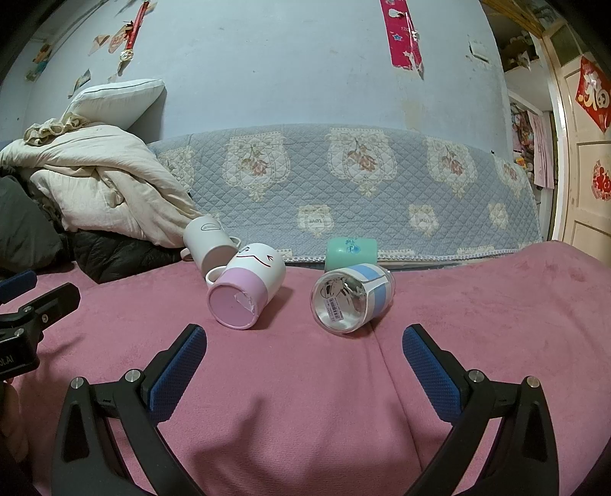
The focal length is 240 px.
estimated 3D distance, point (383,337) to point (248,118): 28.3 inches
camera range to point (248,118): 25.4 inches
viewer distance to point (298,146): 23.0 inches
